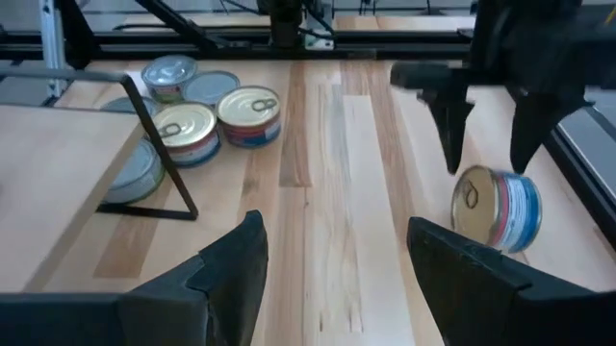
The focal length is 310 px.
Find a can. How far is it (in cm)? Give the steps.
Location: (497, 198)
Endpoints: (452, 197), (540, 221)
Size in the image = √((540 − 452)² + (221 − 197)²) = 91 px
Actual size ≈ 8.4 cm
Distance = focal length × actual size / size in the image = 310 × 8.4 / 91 = 28.6 cm
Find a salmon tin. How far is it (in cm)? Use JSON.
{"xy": [138, 181], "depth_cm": 34.8}
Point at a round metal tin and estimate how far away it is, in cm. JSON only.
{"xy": [210, 85], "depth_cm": 46.1}
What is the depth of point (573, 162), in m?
0.38
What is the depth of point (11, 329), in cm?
3.6
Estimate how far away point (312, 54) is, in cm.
55.9
